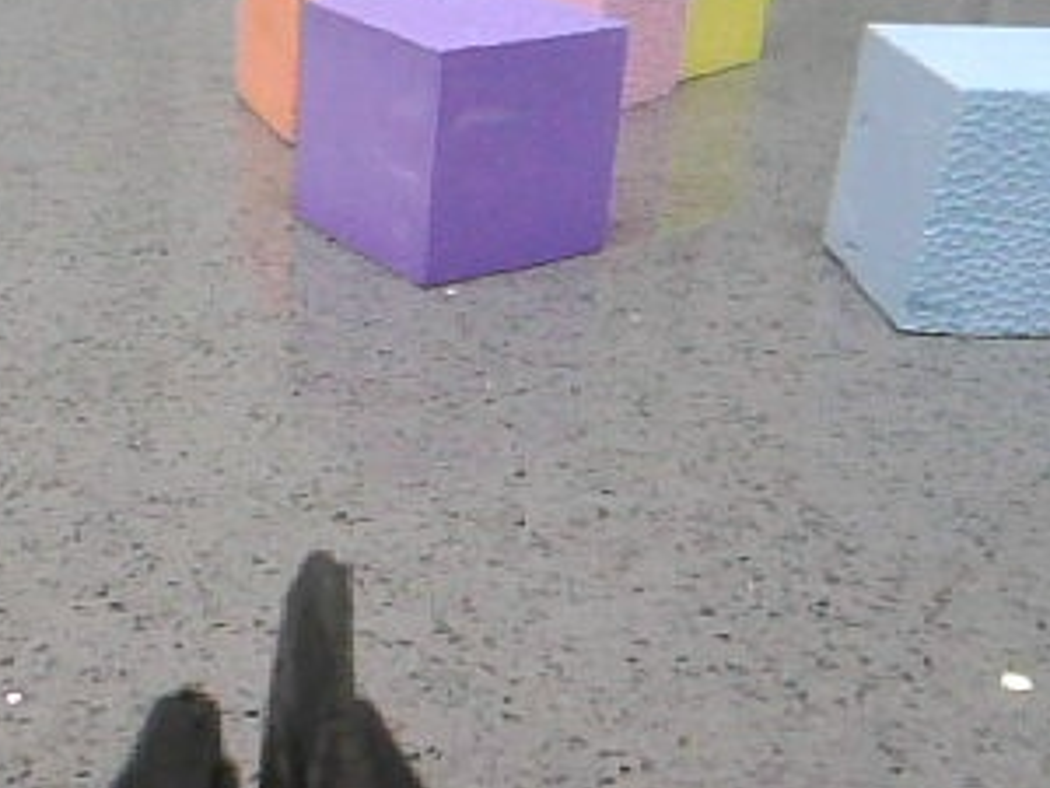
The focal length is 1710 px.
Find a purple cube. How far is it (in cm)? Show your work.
Position in the image: (463, 103)
Edges: (303, 128), (618, 137)
Span in pixels = √((618 − 303)² + (137 − 128)²) = 315 px
True span ≈ 8.1 cm
Depth = focal length × true span ÷ span in pixels = 1710 × 8.1 ÷ 315 = 44.0 cm
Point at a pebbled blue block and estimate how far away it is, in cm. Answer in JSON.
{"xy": [1016, 183], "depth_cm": 39.0}
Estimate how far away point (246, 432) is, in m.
0.347
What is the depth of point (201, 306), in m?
0.408
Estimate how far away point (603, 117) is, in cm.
43.1
